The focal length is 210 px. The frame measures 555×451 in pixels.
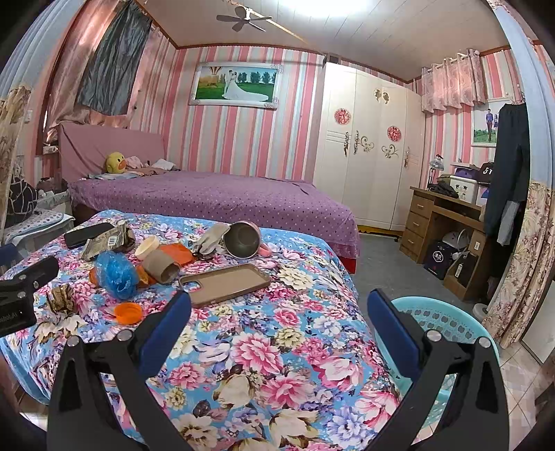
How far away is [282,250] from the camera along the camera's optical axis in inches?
19.37

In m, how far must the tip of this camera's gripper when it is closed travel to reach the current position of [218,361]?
0.143

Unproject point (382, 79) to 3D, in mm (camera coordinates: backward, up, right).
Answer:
(-2100, 1981, 1402)

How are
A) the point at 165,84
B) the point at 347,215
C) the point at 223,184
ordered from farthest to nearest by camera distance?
the point at 165,84 > the point at 223,184 > the point at 347,215

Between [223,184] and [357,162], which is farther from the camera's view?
[357,162]

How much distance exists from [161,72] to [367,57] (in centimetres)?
306.4

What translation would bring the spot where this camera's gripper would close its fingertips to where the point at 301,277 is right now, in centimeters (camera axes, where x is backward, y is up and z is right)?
(-25.1, -5.3, 4.2)

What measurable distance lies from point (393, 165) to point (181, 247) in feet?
9.135

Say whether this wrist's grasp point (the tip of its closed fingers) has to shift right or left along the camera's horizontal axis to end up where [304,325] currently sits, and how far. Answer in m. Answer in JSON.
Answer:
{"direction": "right", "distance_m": 0.035}

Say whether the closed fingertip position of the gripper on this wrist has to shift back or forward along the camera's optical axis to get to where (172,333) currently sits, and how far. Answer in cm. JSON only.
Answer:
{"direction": "back", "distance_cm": 4.7}

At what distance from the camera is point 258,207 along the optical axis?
44.29 inches

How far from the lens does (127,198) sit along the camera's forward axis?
107.1 cm

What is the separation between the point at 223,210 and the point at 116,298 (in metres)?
0.902

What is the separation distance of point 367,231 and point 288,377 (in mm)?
2740

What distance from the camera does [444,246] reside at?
1539 millimetres

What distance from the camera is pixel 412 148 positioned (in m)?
2.369

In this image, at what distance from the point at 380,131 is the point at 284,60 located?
1.782m

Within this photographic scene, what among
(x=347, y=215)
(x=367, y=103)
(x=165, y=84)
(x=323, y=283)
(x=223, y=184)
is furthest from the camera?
(x=165, y=84)

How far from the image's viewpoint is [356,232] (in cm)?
116.6

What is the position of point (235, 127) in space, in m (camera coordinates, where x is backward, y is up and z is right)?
(-2.803, 1.441, -0.621)

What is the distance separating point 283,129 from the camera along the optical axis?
9.324ft

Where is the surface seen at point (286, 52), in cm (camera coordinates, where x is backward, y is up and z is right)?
(-245.1, 267.6, 13.1)

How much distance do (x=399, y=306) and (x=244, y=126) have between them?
9.951 ft

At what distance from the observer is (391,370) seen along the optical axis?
0.638 ft

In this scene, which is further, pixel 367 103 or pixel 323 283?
pixel 367 103

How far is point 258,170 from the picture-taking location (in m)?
3.000

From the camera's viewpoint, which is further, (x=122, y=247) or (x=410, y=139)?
(x=410, y=139)
